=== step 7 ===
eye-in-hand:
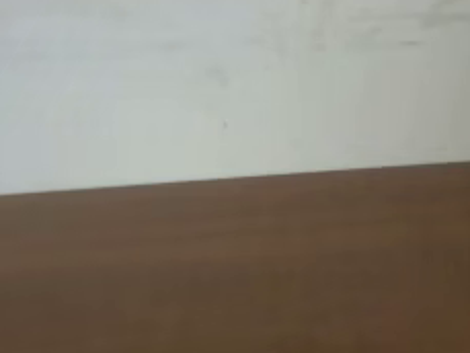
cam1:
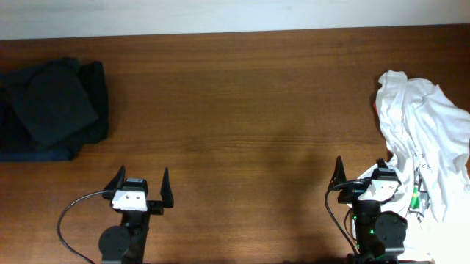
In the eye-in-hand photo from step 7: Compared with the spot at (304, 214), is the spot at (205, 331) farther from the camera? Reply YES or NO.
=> NO.
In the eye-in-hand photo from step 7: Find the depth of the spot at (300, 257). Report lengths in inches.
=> Its depth is about 19.4 inches.
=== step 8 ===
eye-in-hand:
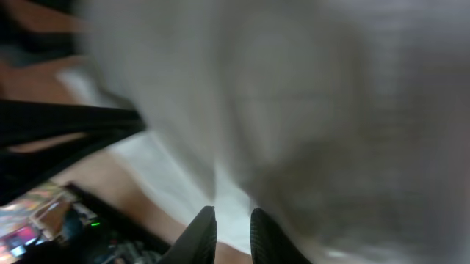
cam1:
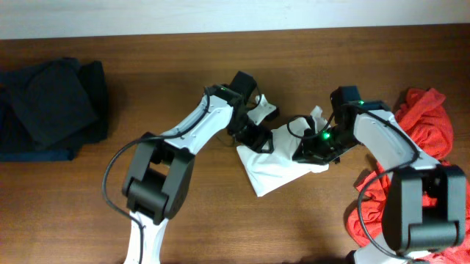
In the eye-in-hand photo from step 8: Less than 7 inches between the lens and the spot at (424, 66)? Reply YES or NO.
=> YES.
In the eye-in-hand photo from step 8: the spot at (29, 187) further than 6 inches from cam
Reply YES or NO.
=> NO.
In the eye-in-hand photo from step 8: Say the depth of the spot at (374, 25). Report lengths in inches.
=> Roughly 3.8 inches.
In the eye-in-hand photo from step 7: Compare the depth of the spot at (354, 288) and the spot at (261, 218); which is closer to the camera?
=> The spot at (354, 288) is nearer.
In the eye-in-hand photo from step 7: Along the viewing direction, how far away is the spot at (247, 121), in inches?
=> Around 24.1 inches.
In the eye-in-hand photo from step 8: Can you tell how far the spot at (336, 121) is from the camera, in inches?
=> I'd estimate 4.9 inches.
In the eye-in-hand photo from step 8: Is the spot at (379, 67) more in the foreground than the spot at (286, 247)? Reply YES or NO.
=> NO.
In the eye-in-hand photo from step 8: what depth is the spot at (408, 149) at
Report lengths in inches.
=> Maybe 4.4 inches.
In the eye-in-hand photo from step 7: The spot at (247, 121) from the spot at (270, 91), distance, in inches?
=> I'd say 1.4 inches.
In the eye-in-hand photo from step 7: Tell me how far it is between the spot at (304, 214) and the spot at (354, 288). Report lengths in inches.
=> About 4.8 inches.
